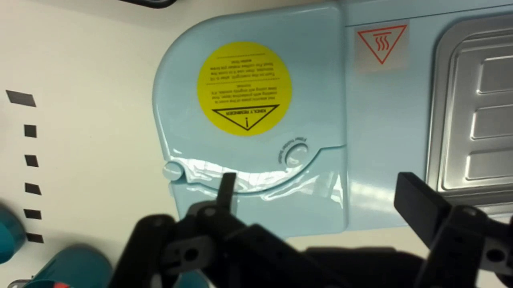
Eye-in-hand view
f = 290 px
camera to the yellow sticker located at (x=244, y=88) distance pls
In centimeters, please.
around 19.8 cm
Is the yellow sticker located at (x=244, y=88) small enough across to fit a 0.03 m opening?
nope
